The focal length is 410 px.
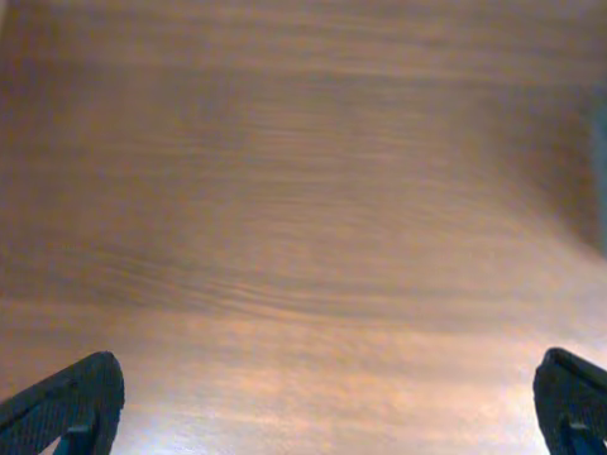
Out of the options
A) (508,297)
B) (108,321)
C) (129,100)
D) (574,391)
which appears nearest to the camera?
(574,391)

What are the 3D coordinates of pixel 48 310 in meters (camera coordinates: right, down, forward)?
(-0.268, 0.088, 0.454)

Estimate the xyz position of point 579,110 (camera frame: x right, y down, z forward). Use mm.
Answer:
(303, -129, 424)

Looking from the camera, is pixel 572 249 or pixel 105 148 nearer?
pixel 572 249

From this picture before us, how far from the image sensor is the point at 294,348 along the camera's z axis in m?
0.417

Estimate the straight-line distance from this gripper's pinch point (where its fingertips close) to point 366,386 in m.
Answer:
0.336

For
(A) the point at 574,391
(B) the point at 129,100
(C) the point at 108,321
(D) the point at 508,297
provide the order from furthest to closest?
(B) the point at 129,100
(C) the point at 108,321
(D) the point at 508,297
(A) the point at 574,391

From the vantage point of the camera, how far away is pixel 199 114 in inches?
18.68

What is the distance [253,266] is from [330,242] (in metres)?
0.085

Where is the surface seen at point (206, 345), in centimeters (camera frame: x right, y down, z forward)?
(-9.8, 12.1, 42.8)

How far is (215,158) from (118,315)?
0.195m

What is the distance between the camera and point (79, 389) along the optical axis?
0.274ft

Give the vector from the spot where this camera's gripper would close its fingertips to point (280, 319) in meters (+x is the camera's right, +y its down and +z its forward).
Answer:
(-0.030, 0.060, 0.329)

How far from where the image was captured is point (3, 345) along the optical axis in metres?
0.453

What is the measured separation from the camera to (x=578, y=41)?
1.434 ft

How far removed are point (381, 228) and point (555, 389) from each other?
0.349 m

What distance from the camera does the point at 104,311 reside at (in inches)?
17.59

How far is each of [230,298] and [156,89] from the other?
25.7 centimetres

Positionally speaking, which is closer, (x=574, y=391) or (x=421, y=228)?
(x=574, y=391)

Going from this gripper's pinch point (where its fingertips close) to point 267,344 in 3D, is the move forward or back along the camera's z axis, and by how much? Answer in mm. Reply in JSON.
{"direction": "forward", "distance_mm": 326}

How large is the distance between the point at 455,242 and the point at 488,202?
5.5cm

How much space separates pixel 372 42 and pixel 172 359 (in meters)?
0.409

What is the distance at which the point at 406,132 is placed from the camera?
44.2cm

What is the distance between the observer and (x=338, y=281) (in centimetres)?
42.3

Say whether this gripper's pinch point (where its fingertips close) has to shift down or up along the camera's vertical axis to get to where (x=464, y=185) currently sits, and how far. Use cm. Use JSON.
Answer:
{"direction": "up", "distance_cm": 7.9}

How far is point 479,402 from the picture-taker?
0.386 metres

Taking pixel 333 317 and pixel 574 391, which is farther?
pixel 333 317
